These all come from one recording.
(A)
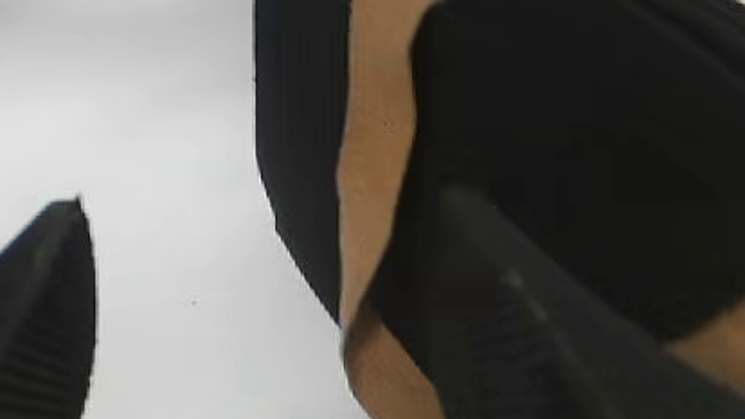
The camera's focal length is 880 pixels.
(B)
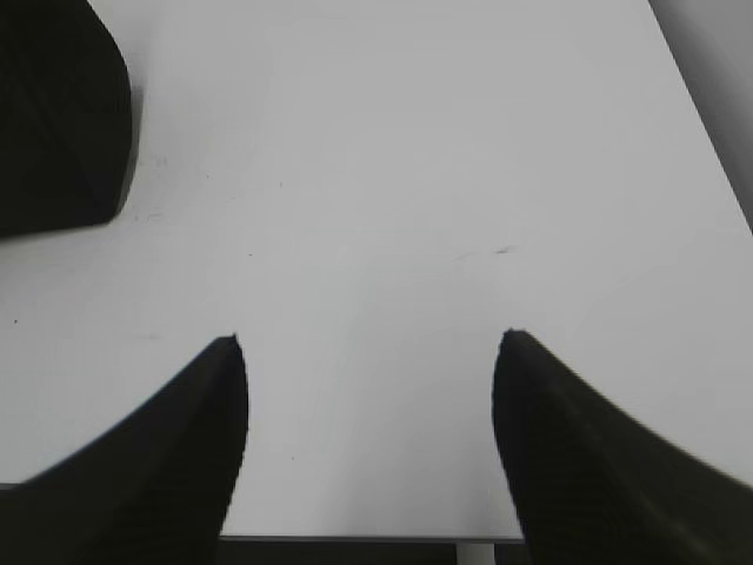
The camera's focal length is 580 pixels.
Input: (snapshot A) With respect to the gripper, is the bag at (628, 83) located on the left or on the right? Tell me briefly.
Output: The bag at (628, 83) lies to the gripper's right.
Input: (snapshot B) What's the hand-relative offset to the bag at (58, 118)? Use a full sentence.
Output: For the jaws to reach the bag at (58, 118), they need to travel 187 millimeters left, 6 millimeters up and 265 millimeters forward.
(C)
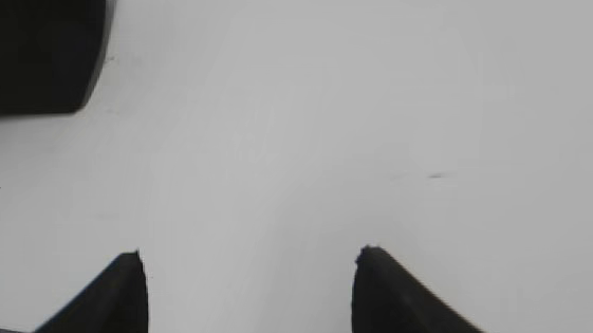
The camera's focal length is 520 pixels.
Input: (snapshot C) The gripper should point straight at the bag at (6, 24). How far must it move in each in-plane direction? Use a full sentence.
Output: You point straight at the bag at (6, 24) after moving 165 millimeters left and 24 millimeters up.
